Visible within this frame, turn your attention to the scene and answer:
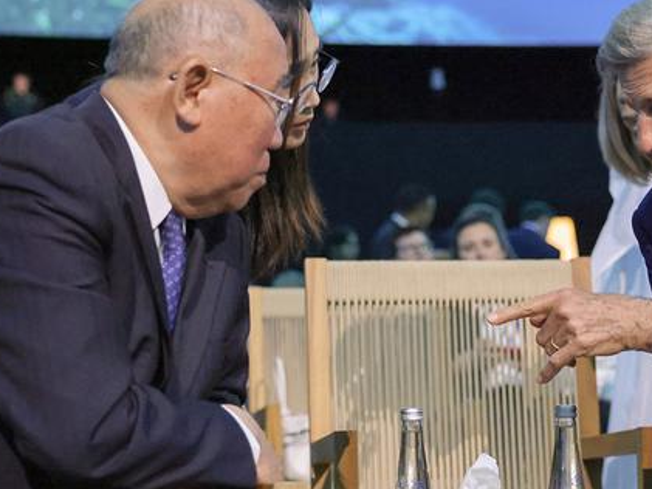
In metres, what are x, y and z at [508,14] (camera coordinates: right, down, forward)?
(1.09, -1.37, 8.82)

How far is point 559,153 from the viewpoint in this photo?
9193 mm

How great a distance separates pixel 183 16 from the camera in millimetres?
1941

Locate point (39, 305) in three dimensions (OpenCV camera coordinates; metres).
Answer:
(-0.33, 0.07, 1.75)

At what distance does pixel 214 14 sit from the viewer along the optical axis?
1944 millimetres

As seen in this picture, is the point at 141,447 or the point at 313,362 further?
the point at 313,362

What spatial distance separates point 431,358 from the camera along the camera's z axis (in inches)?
129

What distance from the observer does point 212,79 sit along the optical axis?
6.30 feet

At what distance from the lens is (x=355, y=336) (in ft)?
10.8

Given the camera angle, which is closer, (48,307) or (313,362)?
(48,307)

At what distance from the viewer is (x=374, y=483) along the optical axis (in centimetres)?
326

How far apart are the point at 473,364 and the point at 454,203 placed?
5943mm

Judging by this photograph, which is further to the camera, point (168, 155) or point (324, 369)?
point (324, 369)

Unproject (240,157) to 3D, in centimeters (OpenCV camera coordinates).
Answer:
(-11, -11, 194)

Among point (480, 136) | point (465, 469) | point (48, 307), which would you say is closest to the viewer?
point (48, 307)

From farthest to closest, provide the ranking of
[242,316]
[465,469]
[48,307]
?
[465,469]
[242,316]
[48,307]

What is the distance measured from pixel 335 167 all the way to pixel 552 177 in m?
1.35

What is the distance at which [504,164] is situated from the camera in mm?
9230

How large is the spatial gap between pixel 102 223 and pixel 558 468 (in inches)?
39.7

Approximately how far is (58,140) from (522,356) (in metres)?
1.65

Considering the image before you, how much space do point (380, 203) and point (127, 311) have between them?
24.1 feet

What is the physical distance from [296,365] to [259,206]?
2.33 metres

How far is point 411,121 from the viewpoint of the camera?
366 inches
